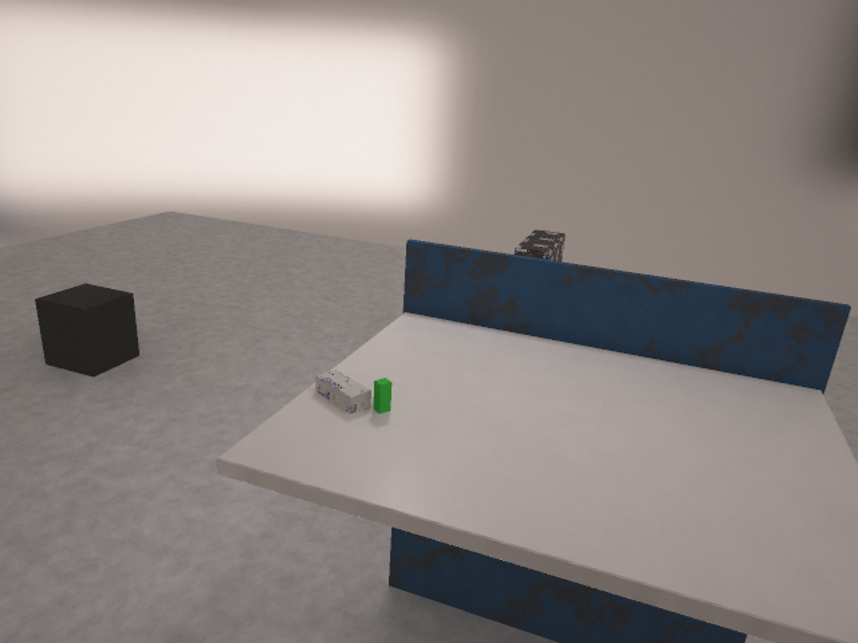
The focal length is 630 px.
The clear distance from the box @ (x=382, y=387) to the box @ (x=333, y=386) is 0.010 m.
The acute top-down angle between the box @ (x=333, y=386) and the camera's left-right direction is 47 deg.
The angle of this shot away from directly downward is 69 deg.
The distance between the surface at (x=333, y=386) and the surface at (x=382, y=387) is 0.096 m.
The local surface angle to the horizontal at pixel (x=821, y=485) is 0 deg.
